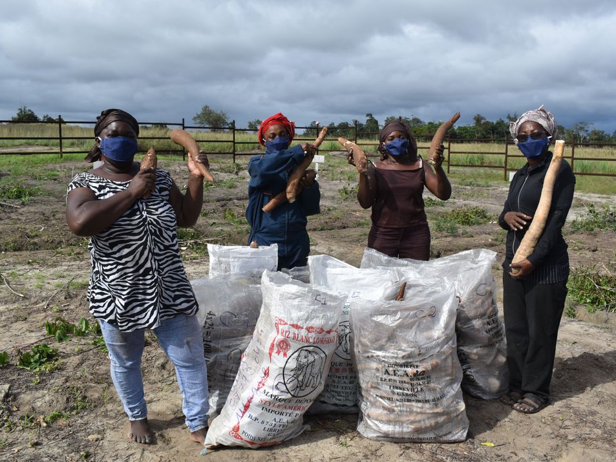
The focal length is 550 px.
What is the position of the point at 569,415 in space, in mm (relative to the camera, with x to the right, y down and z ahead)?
(1301, 919, 2760)

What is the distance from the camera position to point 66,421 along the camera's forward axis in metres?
2.71

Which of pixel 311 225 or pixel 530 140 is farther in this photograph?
pixel 311 225

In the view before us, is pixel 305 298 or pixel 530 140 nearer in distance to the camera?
pixel 305 298

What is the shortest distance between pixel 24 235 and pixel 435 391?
5.89 m

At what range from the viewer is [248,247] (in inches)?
119

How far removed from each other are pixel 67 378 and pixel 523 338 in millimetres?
2495

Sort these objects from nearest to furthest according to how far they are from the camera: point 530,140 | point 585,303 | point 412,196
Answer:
point 530,140 → point 412,196 → point 585,303

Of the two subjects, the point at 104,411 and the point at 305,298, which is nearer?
the point at 305,298

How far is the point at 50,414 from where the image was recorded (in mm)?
2745

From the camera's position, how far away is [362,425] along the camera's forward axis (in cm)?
255

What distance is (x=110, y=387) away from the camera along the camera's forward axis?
10.0ft

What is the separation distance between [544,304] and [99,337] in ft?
8.92

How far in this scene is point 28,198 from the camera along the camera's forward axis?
899 cm

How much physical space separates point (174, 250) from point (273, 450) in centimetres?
99

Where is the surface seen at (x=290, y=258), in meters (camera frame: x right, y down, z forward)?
(-0.10, 0.16, 3.15)

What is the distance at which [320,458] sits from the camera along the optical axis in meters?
2.39

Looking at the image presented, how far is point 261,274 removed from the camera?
9.76ft

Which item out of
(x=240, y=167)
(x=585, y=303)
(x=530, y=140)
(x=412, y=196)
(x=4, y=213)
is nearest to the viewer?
(x=530, y=140)

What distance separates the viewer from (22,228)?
7.03 metres

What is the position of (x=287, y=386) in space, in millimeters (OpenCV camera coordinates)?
(-85, 659, 2339)

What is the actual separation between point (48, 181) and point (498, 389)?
10071mm

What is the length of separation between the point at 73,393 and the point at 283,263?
1.32m
